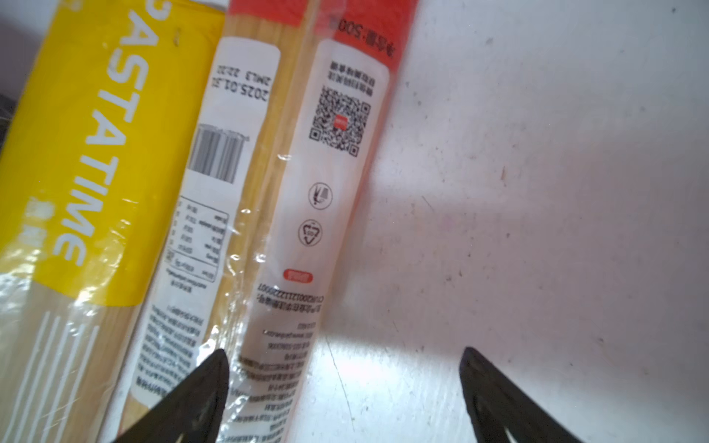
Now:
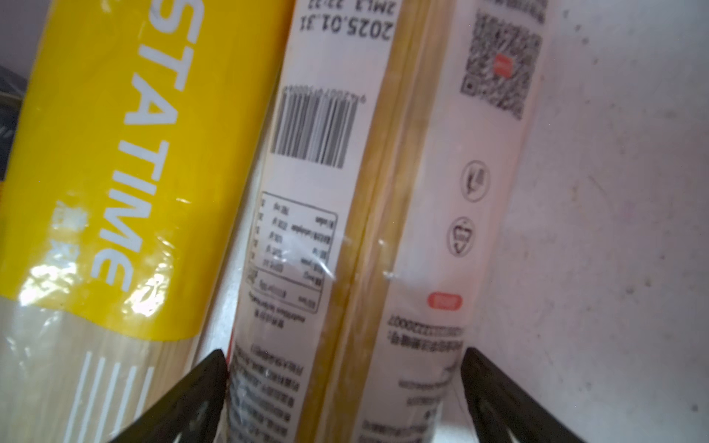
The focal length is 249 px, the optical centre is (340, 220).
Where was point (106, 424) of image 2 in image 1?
[58, 369]
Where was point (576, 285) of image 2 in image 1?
[415, 274]
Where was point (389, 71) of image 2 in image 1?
[264, 122]
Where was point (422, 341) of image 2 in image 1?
[280, 302]
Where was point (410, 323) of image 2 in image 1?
[271, 289]
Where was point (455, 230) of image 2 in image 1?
[305, 228]
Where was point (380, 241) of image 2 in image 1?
[255, 233]
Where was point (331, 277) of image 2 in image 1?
[224, 257]
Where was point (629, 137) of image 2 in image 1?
[447, 171]
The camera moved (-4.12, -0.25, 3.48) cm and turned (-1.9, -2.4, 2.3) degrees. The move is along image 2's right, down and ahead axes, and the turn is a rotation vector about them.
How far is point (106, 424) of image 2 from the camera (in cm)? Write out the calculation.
Same point in image 1: (58, 369)
Lens distortion: small, but non-square pixels can throw off triangulation
Depth by eye ≈ 9.2 cm
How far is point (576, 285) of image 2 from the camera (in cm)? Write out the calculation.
Same point in image 1: (415, 274)
Lens distortion: small
Corrected for the turn = (415, 274) rotated by (1.9, 2.4, -2.3) degrees = (428, 263)
Shift in x = 428 - 576 = -148 px
Pixels from centre = 428 - 340 = 88 px
Depth = (focal length * move right - pixels from centre * move ahead) / shift = (249 * (-4.12) - 88 * 3.48) / (-148) = (-1025.88 - 306.24) / (-148) = -1332.12 / (-148) = 9.0 cm
